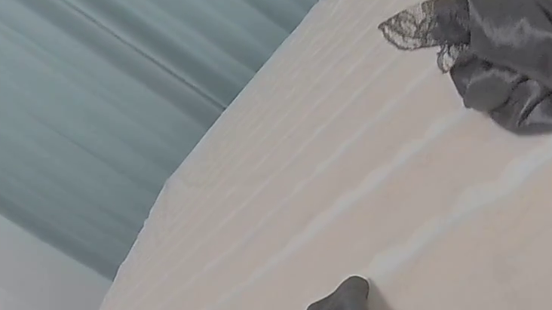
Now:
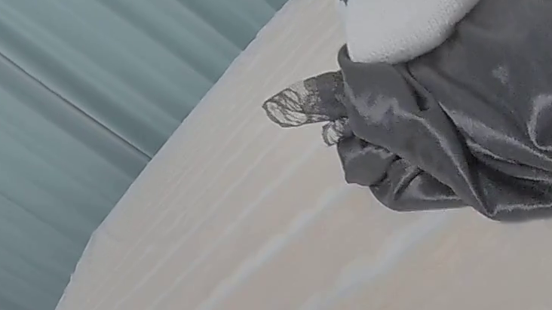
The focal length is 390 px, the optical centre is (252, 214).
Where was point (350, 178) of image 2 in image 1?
[468, 103]
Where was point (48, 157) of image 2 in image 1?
[123, 107]
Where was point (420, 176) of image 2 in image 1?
[548, 98]
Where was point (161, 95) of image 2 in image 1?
[236, 46]
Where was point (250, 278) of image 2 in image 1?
[354, 209]
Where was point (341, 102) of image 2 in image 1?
[463, 25]
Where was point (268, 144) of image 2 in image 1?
[364, 80]
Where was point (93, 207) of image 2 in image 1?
[167, 157]
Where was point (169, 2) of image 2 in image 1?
out of view
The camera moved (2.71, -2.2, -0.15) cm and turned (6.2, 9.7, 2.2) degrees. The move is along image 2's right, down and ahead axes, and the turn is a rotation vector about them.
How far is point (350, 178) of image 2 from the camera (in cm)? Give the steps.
Match in image 1: (468, 103)
Lens distortion: too large to triangulate
Estimated depth ≈ 21.7 cm
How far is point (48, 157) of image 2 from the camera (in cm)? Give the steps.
Match in image 1: (123, 107)
Lens distortion: too large to triangulate
Estimated depth ≈ 161.0 cm
